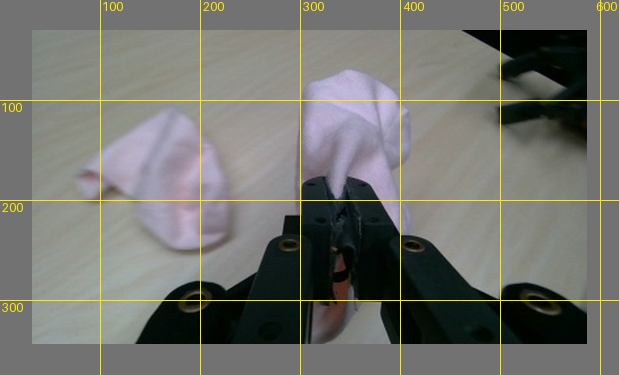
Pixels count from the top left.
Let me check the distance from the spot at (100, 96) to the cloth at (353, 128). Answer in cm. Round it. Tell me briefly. approx 29 centimetres
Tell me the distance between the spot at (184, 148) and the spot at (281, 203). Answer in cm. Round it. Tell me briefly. 11 centimetres
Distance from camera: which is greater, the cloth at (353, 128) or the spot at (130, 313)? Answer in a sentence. The spot at (130, 313) sits farther back.
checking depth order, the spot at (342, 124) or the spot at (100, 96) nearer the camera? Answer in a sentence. The spot at (342, 124) is in front.
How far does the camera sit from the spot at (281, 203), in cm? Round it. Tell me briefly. Close to 24 centimetres.
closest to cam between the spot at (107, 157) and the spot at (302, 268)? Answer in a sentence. That would be the spot at (302, 268).
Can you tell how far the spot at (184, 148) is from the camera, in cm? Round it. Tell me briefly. Maybe 26 centimetres.
